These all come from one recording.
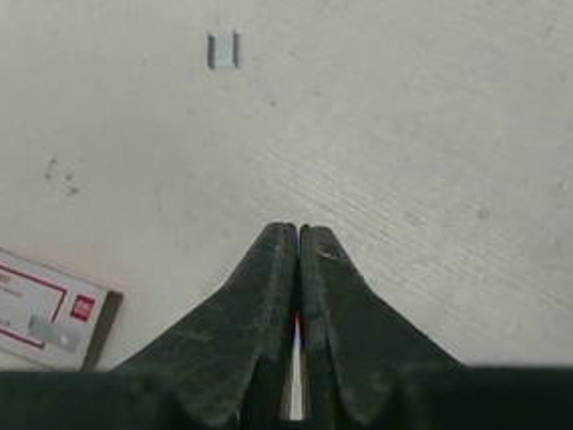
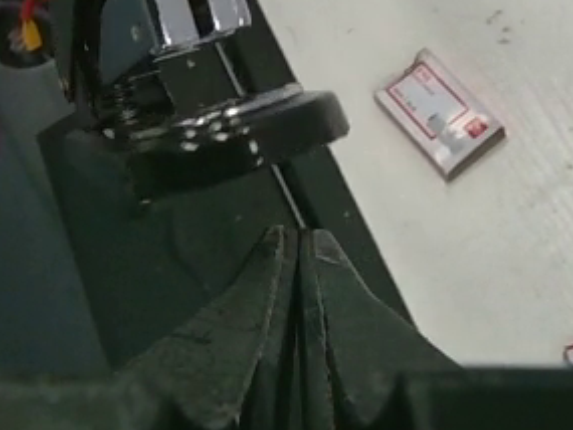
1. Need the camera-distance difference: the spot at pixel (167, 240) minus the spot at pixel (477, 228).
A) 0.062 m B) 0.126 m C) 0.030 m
A)
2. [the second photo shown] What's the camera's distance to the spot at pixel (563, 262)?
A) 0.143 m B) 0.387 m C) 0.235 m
B)
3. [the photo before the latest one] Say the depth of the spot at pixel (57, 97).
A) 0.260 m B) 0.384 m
B)
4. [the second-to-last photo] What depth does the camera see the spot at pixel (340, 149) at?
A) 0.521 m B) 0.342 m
B)
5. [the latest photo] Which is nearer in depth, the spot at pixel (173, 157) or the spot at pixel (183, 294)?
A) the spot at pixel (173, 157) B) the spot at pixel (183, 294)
A)
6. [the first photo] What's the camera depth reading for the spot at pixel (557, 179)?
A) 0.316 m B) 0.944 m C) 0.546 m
A)
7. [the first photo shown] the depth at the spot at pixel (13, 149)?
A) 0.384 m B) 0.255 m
A)
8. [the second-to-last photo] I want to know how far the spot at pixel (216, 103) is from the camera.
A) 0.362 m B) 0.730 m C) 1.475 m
A)
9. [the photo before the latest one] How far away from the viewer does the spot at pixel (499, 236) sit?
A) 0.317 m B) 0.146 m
A)
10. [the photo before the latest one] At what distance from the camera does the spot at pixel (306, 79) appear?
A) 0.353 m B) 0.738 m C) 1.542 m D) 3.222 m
A)
